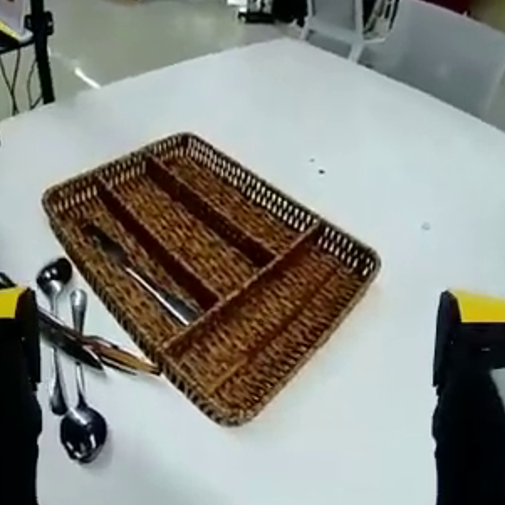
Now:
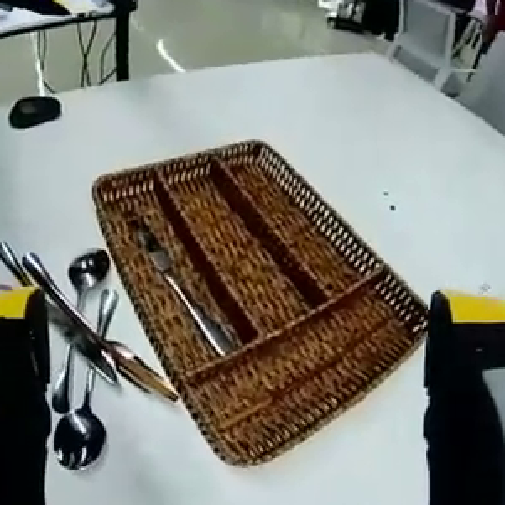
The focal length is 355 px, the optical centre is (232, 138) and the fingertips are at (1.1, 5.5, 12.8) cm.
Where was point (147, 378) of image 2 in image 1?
[128, 361]
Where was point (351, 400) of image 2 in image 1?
[318, 342]
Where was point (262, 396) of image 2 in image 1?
[238, 357]
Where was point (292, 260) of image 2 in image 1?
[236, 231]
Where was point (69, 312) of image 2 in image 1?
[45, 318]
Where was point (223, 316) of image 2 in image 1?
[184, 292]
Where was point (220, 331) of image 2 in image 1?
[184, 306]
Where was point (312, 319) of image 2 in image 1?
[265, 278]
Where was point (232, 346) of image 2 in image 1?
[197, 315]
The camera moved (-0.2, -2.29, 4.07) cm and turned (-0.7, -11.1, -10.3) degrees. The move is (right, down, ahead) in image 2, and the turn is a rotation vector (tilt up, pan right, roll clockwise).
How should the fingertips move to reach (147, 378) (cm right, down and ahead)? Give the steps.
Match in image 1: (128, 361)
Lens distortion: too large to triangulate
Estimated depth ~ 25.5 cm
Right of the camera ~ -7.5 cm
Down from the camera ~ 21.3 cm
Offset = (right, down, depth) - fingertips = (-7.5, 21.3, 25.5) - (1.1, 5.5, 12.8) = (-8.6, 15.8, 12.7) cm
Between the fingers? no
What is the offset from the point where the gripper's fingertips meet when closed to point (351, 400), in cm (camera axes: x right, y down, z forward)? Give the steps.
Match in image 1: (318, 342)
Lens distortion: too large to triangulate
Estimated depth ~ 22.9 cm
Right of the camera ~ 10.1 cm
Down from the camera ~ 22.3 cm
Offset = (right, down, depth) - fingertips = (10.1, 22.3, 22.9) - (1.1, 5.5, 12.8) = (9.0, 16.8, 10.1) cm
Between the fingers? no
